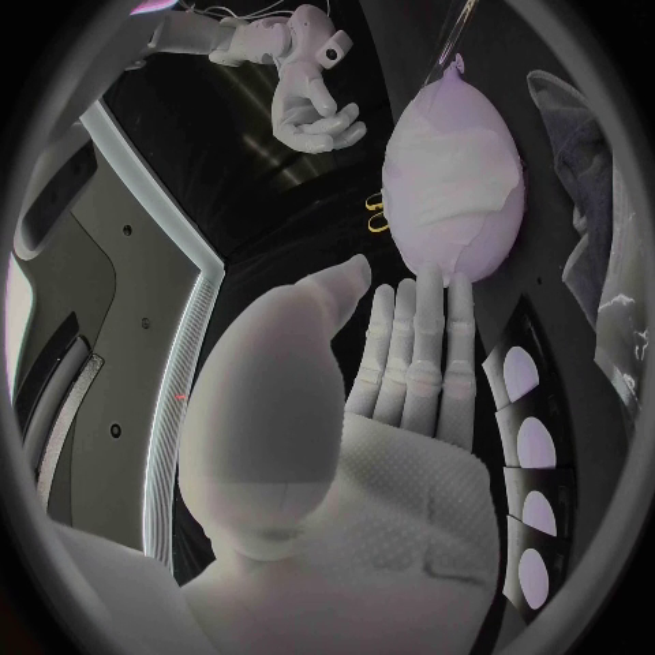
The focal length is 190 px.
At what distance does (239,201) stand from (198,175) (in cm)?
36.1

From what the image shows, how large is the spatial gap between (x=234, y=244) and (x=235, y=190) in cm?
45.3

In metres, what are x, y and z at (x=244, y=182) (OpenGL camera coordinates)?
(-0.587, 0.814, -1.053)

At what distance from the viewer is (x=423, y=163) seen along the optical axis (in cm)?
11.5

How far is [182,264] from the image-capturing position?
1169 millimetres

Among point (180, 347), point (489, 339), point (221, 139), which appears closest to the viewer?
point (489, 339)

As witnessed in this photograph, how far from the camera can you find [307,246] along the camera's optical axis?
43.45 inches

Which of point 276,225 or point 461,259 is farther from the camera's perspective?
point 276,225

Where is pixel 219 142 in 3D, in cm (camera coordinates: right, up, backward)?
(-70.0, 94.5, -81.9)

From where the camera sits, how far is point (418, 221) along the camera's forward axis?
0.142 meters

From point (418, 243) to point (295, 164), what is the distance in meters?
1.194

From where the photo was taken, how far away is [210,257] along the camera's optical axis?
1441 millimetres

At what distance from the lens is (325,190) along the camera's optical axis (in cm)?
113.2

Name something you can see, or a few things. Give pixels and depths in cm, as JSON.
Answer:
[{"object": "sheet face mask", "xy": [441, 184], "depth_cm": 11.2}]

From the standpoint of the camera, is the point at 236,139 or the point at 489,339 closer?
the point at 489,339

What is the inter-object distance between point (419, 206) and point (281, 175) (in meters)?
1.236

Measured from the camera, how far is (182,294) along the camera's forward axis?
1175mm

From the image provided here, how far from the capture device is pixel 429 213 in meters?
0.131
